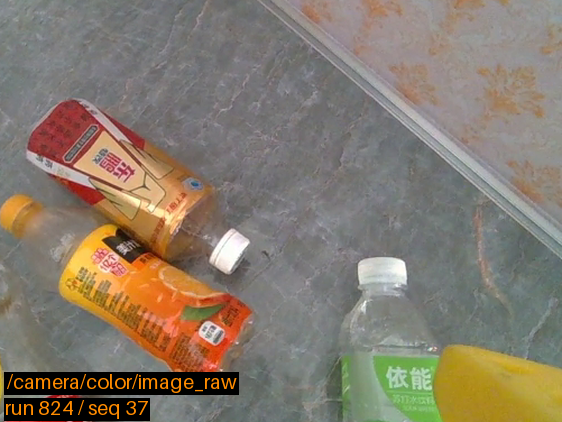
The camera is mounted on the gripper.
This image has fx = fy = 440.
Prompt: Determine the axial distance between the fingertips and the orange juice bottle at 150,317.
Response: 149 mm

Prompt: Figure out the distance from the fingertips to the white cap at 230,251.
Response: 212 mm

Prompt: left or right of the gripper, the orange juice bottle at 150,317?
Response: left

